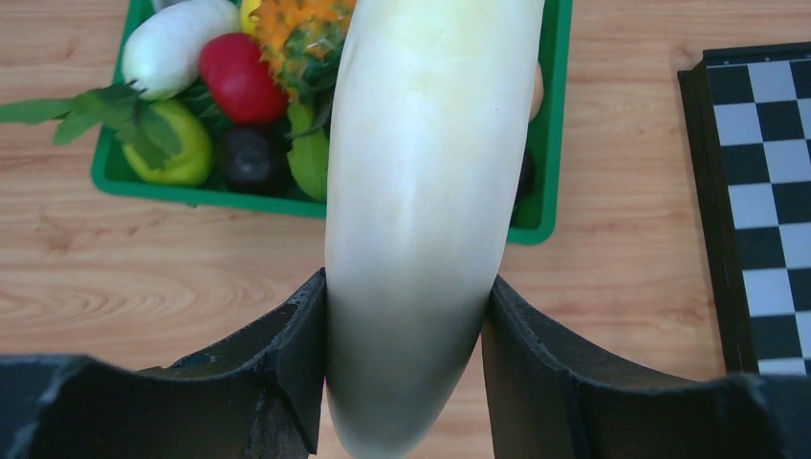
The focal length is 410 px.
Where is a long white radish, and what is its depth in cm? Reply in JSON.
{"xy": [431, 102], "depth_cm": 10.1}
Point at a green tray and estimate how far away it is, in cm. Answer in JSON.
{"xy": [117, 181], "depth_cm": 33.5}
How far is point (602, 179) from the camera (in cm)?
38.1
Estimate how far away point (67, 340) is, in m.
0.373
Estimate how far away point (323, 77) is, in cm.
28.0
